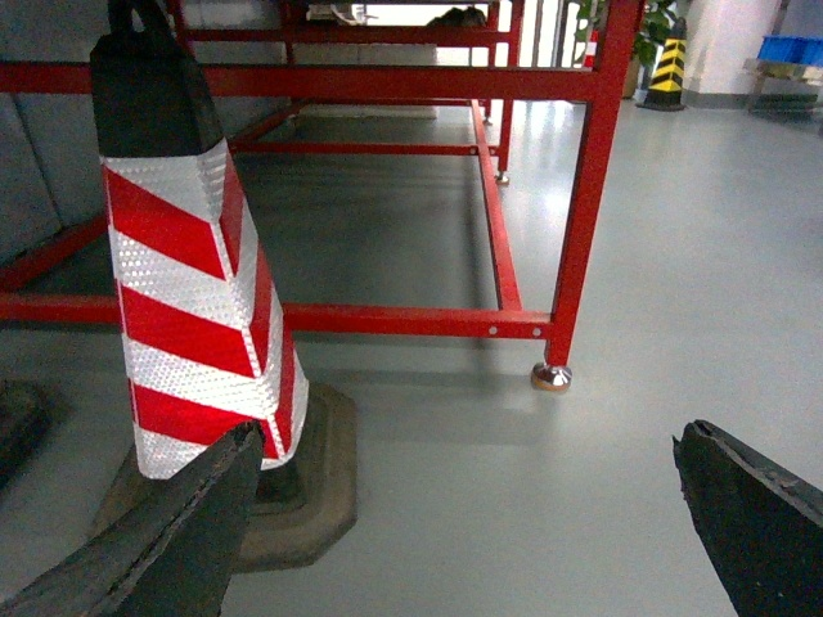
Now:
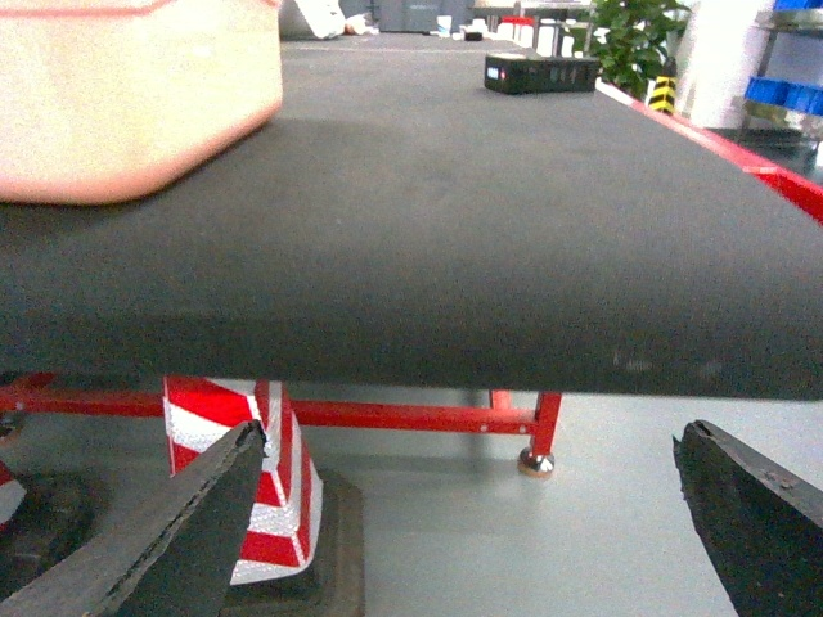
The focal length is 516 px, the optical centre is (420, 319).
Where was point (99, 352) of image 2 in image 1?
out of view
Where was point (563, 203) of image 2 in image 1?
out of view
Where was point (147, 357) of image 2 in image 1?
out of view
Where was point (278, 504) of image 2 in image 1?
[250, 374]
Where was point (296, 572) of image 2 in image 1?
[275, 466]
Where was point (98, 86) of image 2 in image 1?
out of view
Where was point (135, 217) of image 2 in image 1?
out of view
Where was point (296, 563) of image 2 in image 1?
[274, 454]
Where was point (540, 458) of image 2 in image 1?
[556, 369]
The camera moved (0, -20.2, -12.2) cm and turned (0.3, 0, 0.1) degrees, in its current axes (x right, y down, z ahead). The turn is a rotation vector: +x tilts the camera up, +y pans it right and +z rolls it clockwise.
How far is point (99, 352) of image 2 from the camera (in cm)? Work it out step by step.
Same point in image 1: out of view, so can't triangulate
Depth ≈ 26.4 cm
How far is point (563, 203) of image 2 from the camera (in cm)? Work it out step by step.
Same point in image 1: out of view, so can't triangulate
Depth ≈ 30.7 cm
